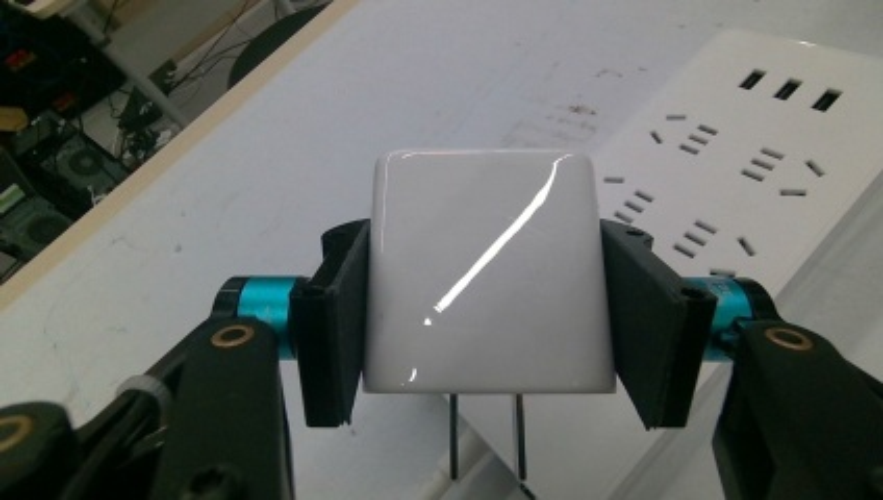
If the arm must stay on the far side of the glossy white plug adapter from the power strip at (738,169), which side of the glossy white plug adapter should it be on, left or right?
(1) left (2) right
1
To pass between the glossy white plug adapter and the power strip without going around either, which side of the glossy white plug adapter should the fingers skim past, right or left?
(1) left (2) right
2
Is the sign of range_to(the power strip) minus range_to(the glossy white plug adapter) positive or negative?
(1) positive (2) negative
1
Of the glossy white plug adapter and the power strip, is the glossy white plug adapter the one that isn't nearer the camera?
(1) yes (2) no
2
